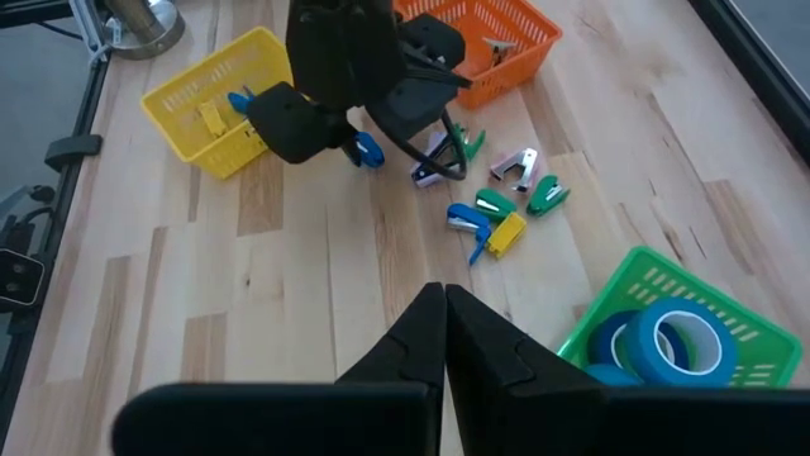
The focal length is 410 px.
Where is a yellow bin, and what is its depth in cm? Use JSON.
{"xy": [248, 65], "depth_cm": 46.0}
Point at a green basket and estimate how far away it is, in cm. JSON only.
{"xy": [648, 279], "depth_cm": 30.5}
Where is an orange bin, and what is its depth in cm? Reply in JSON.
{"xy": [496, 19], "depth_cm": 46.7}
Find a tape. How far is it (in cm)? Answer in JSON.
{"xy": [679, 312], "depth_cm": 27.9}
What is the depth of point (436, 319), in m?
0.082
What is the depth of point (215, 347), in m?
0.350
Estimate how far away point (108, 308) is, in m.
0.376
